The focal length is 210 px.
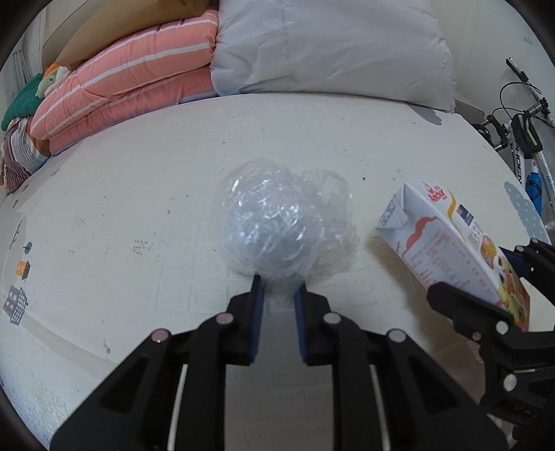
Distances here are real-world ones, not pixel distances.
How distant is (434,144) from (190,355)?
33.7 cm

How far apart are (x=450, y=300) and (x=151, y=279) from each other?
186 mm

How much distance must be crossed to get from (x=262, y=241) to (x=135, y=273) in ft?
0.35

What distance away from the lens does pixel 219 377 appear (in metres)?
0.05

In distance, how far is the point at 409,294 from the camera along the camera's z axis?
12.0cm

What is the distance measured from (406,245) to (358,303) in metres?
0.05

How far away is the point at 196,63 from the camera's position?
0.854 feet

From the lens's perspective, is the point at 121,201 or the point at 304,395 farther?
the point at 121,201

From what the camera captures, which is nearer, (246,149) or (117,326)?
(117,326)

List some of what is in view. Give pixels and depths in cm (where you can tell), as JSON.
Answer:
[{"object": "bicycle", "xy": [523, 152]}, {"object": "carton", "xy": [451, 243], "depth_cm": 7.8}, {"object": "large grey pillow", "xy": [330, 48], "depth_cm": 22.8}, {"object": "white mat", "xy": [138, 207], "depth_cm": 17.2}]

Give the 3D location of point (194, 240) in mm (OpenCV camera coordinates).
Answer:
(-63, 11, 150)

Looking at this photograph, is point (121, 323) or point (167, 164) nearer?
point (121, 323)

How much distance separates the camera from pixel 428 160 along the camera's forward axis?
0.666 ft

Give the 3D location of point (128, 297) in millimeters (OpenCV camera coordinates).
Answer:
(-112, 53, 122)

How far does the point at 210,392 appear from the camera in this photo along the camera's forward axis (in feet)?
0.14

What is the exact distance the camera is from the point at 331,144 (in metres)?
0.21

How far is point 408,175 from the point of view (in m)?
0.19

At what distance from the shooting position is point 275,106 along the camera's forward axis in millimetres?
275
